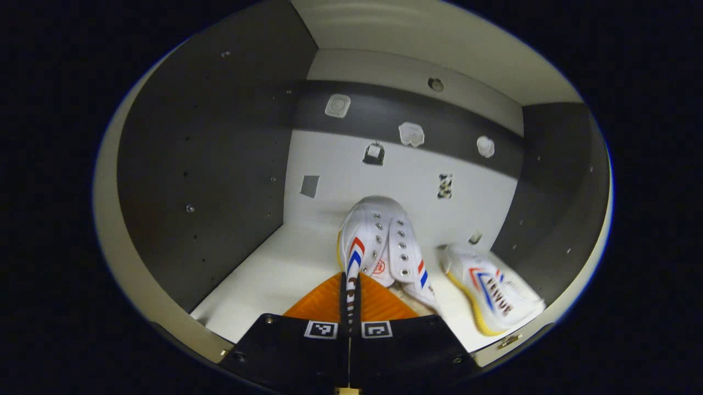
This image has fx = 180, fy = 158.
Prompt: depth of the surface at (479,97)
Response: 35.1 cm

